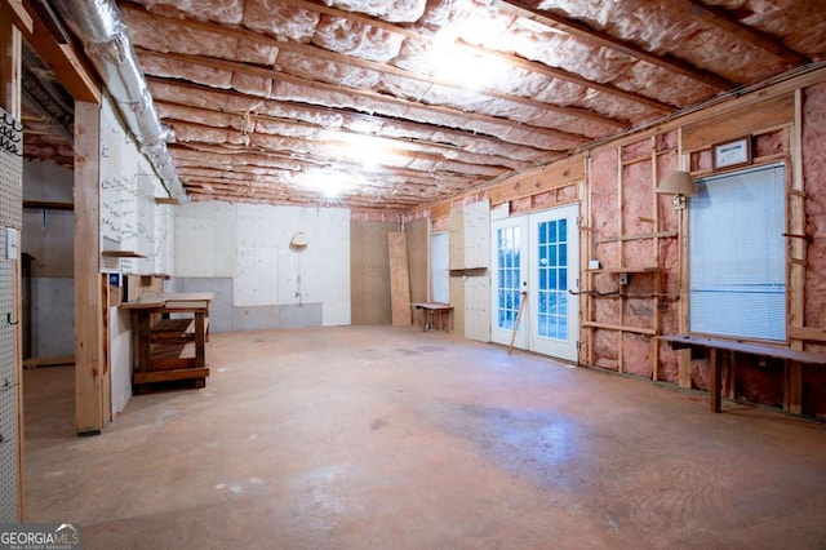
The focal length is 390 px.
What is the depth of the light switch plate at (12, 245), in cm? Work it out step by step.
Opposite edges: (12, 227), (11, 260)
Real size ≈ 13.8 cm
Apparent size = √((12 − 11)² + (260 − 227)²) = 33 px
Distance from the camera = focal length × real size ÷ apparent size = 390 × 13.8 ÷ 33 = 163.1 cm
